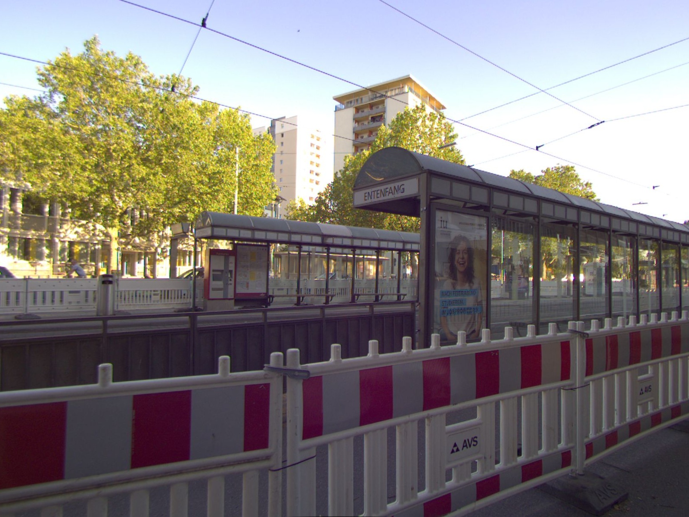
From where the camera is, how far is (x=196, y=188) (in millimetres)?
32313

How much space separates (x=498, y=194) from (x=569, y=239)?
240 cm

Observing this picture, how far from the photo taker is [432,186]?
5.74 metres

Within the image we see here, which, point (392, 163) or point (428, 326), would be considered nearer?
point (428, 326)

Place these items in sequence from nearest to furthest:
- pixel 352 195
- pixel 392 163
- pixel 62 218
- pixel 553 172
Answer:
pixel 392 163
pixel 352 195
pixel 62 218
pixel 553 172

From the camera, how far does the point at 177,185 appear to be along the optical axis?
37090 millimetres

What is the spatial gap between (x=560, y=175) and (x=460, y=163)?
68.5m

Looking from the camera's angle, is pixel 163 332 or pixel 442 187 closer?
pixel 442 187

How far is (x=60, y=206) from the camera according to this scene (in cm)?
3012

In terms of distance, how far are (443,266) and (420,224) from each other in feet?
2.23

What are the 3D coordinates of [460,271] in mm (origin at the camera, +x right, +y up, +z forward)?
(1679, -175, 6104)

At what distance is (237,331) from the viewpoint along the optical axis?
9.92 meters

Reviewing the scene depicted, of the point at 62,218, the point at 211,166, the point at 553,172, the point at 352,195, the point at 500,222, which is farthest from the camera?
the point at 553,172

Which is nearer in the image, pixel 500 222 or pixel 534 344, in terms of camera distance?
pixel 534 344

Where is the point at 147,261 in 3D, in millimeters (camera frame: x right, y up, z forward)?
(-20717, -324, 44441)

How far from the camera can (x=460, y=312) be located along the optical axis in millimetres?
6036

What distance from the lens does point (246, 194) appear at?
1528 inches

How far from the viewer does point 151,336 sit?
29.3ft

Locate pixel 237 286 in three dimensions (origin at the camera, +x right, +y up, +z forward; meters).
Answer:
(-3.68, -0.94, 14.62)

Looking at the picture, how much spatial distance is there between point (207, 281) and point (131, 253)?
3422 centimetres

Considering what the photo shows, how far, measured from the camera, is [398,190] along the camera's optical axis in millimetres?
5973

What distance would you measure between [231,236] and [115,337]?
6.20m

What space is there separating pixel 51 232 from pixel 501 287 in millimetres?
34571
